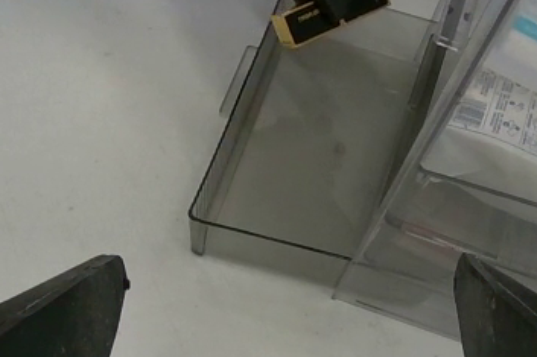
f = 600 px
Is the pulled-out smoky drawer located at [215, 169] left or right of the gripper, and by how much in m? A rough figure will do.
left by 0.07

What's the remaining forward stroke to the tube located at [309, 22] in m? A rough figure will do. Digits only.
0.26

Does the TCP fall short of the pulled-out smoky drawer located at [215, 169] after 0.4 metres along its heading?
no

